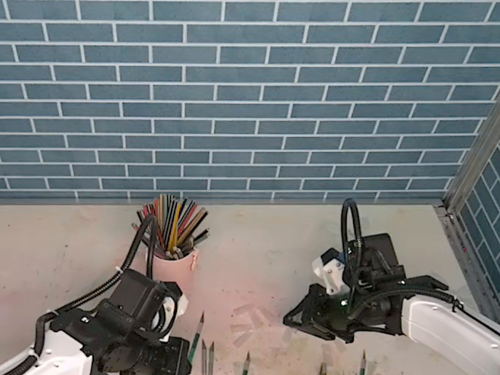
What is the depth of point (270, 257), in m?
1.140
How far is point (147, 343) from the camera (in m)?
0.722
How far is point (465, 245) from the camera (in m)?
1.225
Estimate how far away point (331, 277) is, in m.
0.858
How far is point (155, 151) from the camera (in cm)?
116.3
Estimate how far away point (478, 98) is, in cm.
106.7
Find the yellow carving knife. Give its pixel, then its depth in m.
(322, 370), 0.967 m
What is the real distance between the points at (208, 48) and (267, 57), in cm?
11.2
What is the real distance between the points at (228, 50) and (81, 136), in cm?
35.5
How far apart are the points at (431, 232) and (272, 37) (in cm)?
58.4
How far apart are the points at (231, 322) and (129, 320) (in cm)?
40.9
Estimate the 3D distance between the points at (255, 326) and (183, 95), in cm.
47.1
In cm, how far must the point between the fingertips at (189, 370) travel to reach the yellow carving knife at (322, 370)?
27.7
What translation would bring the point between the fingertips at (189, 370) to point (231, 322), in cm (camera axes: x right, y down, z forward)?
8.4, -4.8, 19.4
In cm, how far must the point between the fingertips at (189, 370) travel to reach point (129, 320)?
21.9
